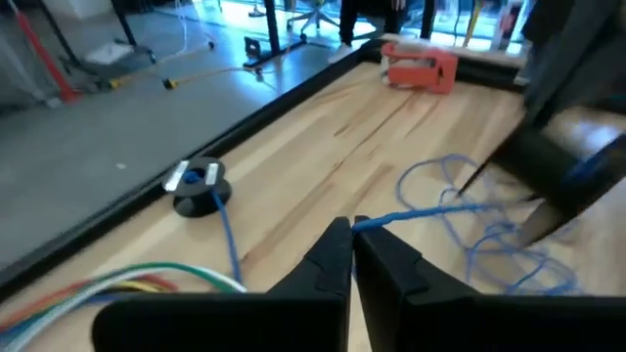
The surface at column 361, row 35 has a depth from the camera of 2.765 m.
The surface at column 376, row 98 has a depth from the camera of 0.537 m.
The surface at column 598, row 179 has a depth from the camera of 0.111 m.
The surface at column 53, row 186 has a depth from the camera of 1.675 m.
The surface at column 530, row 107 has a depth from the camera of 0.129 m.
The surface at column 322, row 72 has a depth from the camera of 0.577 m.
